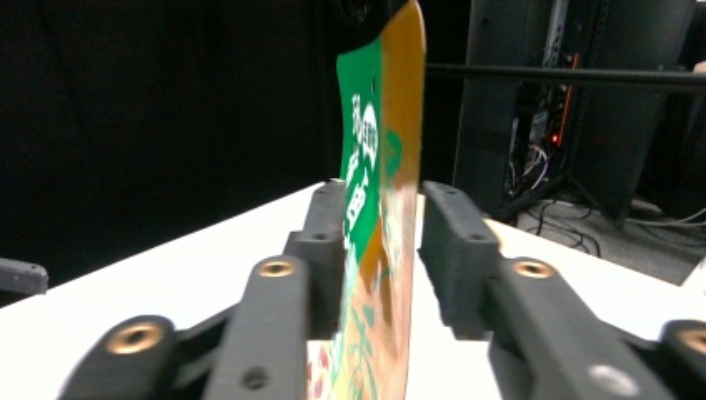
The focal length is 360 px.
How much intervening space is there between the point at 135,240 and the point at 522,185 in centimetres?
166.4

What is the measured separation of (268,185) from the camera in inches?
52.51

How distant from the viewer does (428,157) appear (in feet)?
5.074

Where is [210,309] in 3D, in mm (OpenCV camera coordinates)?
(-141, 109, 358)

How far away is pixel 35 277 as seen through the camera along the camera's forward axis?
0.273m

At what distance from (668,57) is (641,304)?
1215mm

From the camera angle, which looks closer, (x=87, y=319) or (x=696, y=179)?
(x=87, y=319)

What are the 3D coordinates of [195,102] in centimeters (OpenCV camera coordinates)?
(-47.2, -29.3, 108.6)

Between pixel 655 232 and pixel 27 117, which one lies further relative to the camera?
pixel 655 232

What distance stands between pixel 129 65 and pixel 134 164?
0.267 meters

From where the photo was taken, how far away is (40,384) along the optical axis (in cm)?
29.2

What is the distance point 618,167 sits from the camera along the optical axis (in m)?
1.437

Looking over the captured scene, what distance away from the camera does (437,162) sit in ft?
5.096

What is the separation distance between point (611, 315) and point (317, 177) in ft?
3.968

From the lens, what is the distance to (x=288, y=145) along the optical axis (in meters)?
1.337

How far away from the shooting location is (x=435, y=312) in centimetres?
32.6

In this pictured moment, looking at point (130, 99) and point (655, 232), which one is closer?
point (130, 99)
